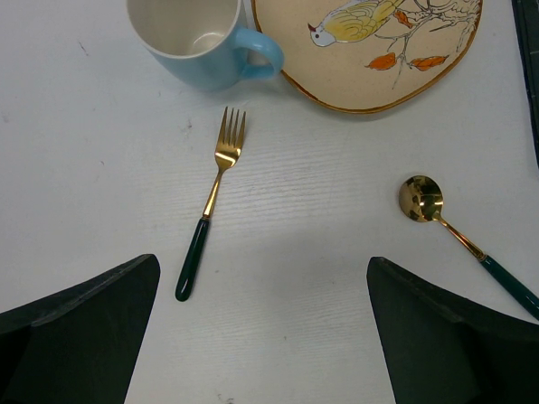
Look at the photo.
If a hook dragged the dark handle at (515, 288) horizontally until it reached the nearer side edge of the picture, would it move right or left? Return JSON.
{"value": "right"}
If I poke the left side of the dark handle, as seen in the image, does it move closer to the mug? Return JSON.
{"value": "no"}
